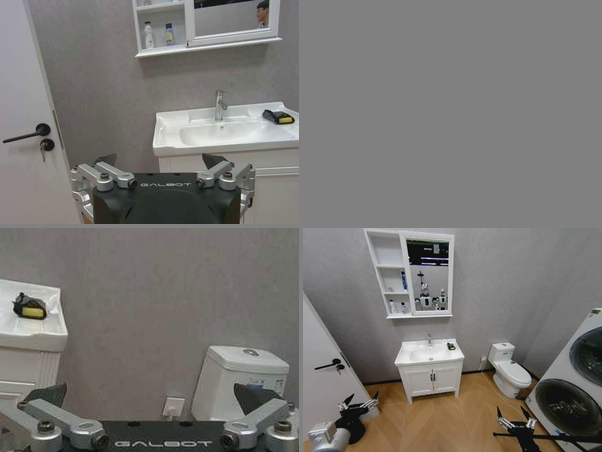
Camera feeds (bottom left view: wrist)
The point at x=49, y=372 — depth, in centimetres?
91.1 cm

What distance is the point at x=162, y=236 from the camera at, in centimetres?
135.2 cm

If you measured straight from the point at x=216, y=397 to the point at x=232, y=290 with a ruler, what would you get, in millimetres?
456 mm

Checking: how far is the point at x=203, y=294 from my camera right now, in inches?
58.6 in

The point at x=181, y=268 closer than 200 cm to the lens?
yes

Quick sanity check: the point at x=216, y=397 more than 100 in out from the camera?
no

